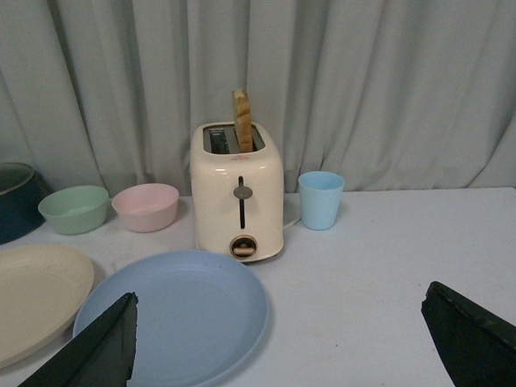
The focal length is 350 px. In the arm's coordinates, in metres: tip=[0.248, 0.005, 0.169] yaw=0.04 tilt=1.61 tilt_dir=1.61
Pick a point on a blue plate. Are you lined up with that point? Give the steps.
Blue plate: at (175, 317)
Going straight down, the gripper lands: below the picture
Error right in the picture: about -0.093 m
Error up in the picture: about 0.251 m
Picture right, in the arm's axes = (cos(yaw), sin(yaw)) = (cos(0.04), sin(0.04)) = (0.999, 0.040)
Picture up, in the arm's axes = (-sin(yaw), cos(yaw)) = (-0.040, 0.999)
Move = error right * picture right + error up * picture up = -0.093 * (0.999, 0.040) + 0.251 * (-0.040, 0.999) = (-0.103, 0.247) m
New position = tip + move = (0.248, 0.005) + (-0.103, 0.247) = (0.145, 0.252) m
Length of the move = sqrt((-0.103)^2 + 0.247^2) = 0.268 m
Lined up (within 0.02 m)? 0.268 >= 0.02, so no
